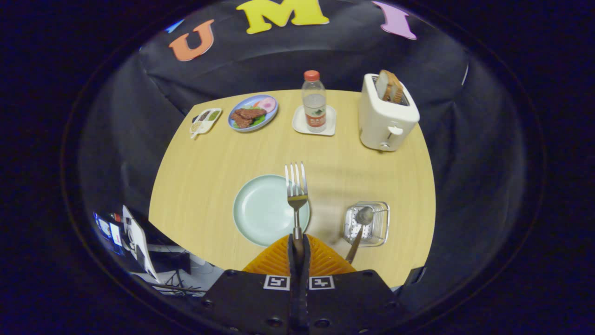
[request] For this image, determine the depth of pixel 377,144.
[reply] approx. 37.0 centimeters
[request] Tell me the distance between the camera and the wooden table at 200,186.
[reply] approx. 42.0 centimeters
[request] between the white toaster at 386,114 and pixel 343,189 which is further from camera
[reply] pixel 343,189
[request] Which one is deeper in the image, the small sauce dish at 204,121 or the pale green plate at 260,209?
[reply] the small sauce dish
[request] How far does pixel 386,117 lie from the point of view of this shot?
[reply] approx. 26.9 centimeters
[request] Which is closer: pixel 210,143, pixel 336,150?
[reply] pixel 336,150
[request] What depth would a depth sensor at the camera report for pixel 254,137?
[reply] approx. 48.2 centimeters
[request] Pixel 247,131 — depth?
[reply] approx. 49.7 centimeters
